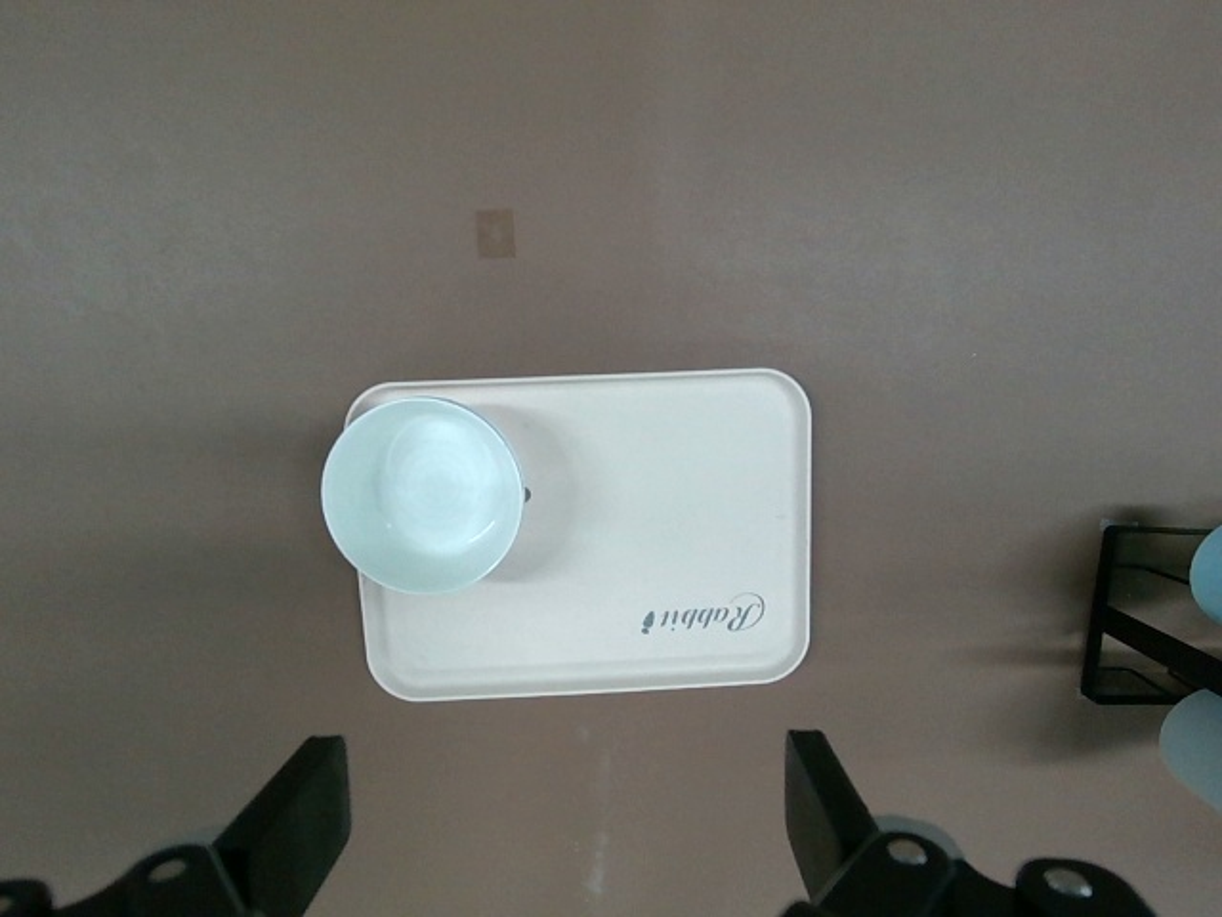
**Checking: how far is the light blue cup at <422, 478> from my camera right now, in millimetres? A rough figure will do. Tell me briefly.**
Close to 481 mm.

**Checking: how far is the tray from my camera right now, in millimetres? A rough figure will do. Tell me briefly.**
Close to 513 mm.

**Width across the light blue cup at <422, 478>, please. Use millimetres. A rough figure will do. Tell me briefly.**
Looks like 119 mm.

